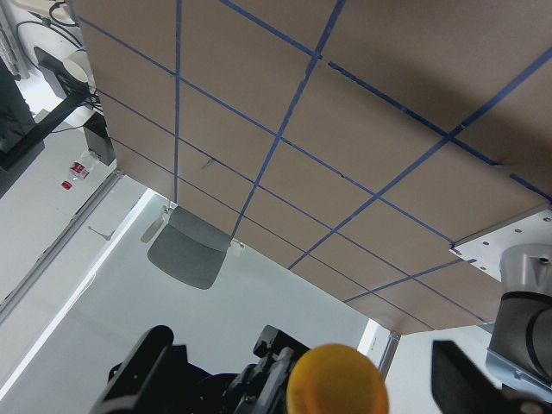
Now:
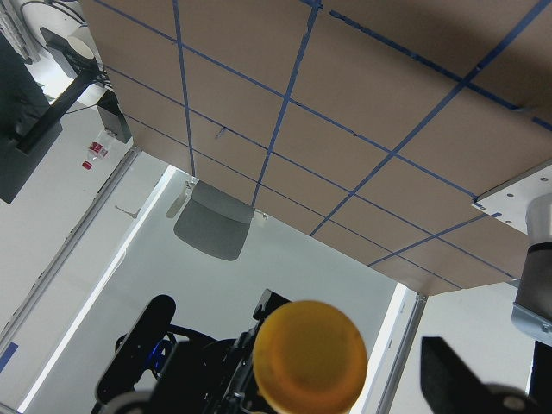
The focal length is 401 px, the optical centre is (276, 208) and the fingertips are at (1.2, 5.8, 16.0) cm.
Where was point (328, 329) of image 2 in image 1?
[355, 372]
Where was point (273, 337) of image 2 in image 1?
[307, 378]
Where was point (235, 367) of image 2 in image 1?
[236, 403]
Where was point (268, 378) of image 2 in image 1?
out of view
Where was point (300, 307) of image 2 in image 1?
[328, 349]
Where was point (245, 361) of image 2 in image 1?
[248, 397]
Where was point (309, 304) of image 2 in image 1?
[336, 347]
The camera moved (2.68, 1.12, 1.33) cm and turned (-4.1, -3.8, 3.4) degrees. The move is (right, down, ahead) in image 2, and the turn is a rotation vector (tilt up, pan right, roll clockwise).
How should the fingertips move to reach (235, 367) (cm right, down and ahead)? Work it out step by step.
Same point in image 1: (236, 403)
Lens distortion: small
With the camera's turn undone = (236, 403) rotated by (4.1, 3.8, -3.4) degrees = (274, 369)
Disparity in x = 274 - 235 = 39 px
Pixels from centre = 274 - 276 = -2 px
Depth = (focal length * move right - pixels from centre * move ahead) / disparity = (401 * 2.68 - (-2) * 1.33) / 39 = (1074.68 - (-2.66)) / 39 = 1077.34 / 39 = 27.6 cm
Right of the camera = (x - centre x) * depth / focal length = (235 - 276) * 27.6 / 401 = -2.8 cm
Down from the camera = (y - centre y) * depth / focal length = (367 - 208) * 27.6 / 401 = 10.9 cm
Offset = (right, down, depth) - fingertips = (-2.8, 10.9, 27.6) - (1.2, 5.8, 16.0) = (-4.0, 5.1, 11.6) cm
Between the fingers? no
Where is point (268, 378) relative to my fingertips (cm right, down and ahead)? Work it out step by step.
Same point in image 1: out of view, so can't triangulate
Depth by eye ≈ 15.7 cm
Right of the camera = (x - centre x) * depth / focal length = (268 - 276) * 15.7 / 401 = -0.3 cm
Down from the camera = (y - centre y) * depth / focal length = (378 - 208) * 15.7 / 401 = 6.7 cm
Offset = (right, down, depth) - fingertips = (-0.3, 6.7, 15.7) - (1.2, 5.8, 16.0) = (-1.5, 0.9, -0.3) cm
Between the fingers? yes
